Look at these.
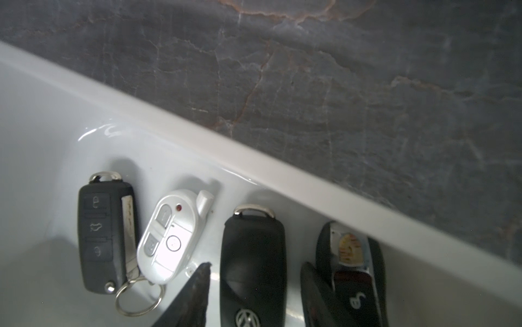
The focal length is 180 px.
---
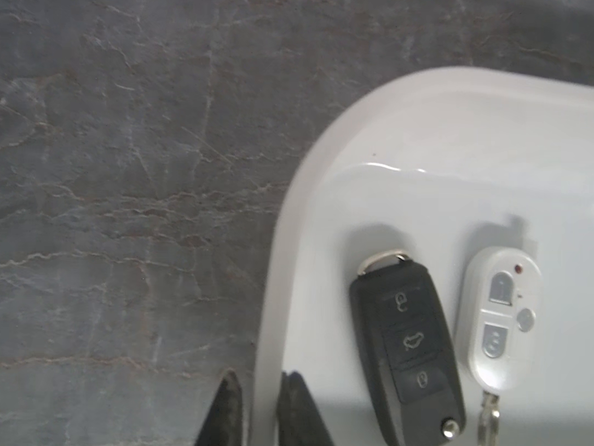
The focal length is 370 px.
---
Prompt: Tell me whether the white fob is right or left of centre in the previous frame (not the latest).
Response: left

